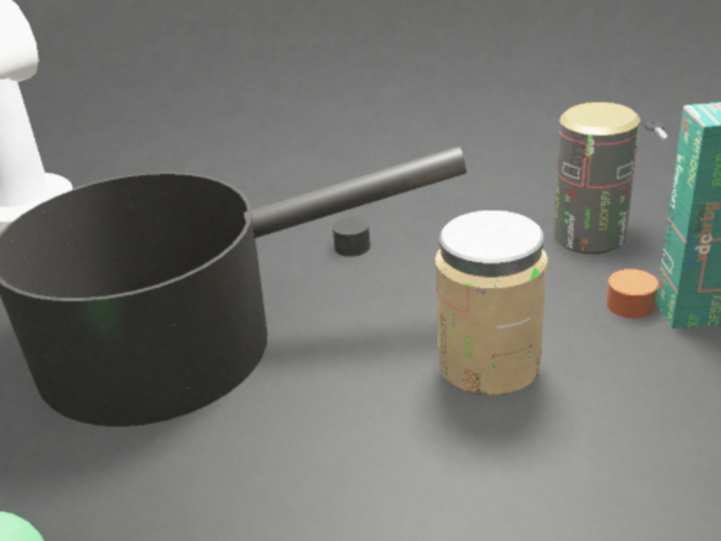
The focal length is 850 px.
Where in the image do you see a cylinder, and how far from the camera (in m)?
(632, 294), 0.681 m

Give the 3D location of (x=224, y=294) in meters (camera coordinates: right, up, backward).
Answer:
(-0.099, -0.017, -0.610)

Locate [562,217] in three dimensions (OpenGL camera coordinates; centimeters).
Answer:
(18.3, 4.7, -77.9)

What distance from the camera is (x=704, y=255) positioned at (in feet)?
2.111

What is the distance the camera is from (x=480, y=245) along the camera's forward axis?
0.578 m

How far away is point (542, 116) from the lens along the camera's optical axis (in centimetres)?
107.0

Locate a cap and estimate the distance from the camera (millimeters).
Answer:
(351, 236), 798 millimeters

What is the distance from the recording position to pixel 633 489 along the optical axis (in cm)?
53.7

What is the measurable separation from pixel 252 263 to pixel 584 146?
30.2 centimetres

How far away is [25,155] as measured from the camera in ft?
2.843

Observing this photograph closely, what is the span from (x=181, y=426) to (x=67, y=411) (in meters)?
0.091

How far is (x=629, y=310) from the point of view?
2.261ft

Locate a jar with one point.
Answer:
(490, 301)

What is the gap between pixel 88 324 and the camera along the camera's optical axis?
0.570m

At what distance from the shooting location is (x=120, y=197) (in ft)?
2.407
